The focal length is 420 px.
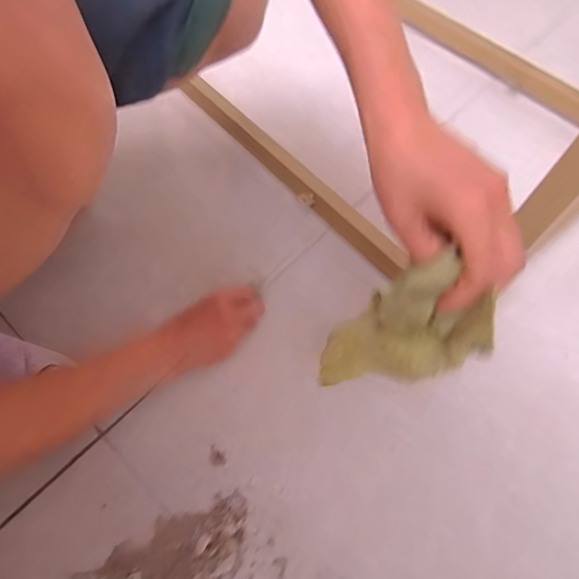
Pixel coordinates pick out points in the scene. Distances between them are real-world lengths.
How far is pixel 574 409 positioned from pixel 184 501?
407mm

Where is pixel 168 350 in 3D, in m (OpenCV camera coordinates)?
(-0.124, 0.063, 0.427)

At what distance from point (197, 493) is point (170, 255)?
292mm

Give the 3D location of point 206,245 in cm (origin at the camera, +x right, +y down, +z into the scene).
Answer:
(-11.1, -5.8, 56.0)

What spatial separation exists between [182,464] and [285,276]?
243mm

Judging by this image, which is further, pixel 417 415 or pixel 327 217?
pixel 327 217

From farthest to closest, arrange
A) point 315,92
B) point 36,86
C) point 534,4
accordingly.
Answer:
point 534,4
point 315,92
point 36,86

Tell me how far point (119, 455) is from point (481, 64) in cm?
77.1

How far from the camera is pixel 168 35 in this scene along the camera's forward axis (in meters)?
0.309

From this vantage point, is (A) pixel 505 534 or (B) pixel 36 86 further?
(A) pixel 505 534

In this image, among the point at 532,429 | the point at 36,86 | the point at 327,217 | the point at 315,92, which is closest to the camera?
the point at 36,86

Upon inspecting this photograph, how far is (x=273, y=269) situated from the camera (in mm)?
534

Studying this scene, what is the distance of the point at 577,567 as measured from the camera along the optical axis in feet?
1.201

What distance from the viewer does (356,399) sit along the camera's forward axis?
438mm

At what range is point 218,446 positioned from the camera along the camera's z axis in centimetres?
40.9

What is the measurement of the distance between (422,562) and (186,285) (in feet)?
1.285

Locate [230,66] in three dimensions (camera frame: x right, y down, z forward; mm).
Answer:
(-100, -376, 713)

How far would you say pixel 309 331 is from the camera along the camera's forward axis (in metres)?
0.475

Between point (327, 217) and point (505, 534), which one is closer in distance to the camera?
point (505, 534)

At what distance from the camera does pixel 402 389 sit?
442mm

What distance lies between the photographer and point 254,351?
1.519ft

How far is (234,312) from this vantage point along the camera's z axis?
431 millimetres

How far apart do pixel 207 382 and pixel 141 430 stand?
3.10 inches
